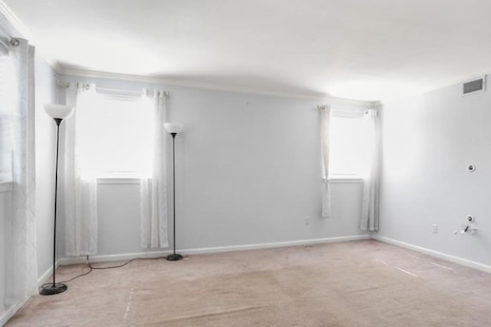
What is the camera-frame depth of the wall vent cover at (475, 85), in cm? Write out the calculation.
Edges: (461, 88), (485, 82)
Physical span across the line of sight ~ 31.7 cm
Span in pixels = sqrt((485 - 461)**2 + (88 - 82)**2) = 25 px
Focal length ~ 310 px
Depth = focal length * physical span / span in pixels = 310 * 31.7 / 25 = 393.1 cm
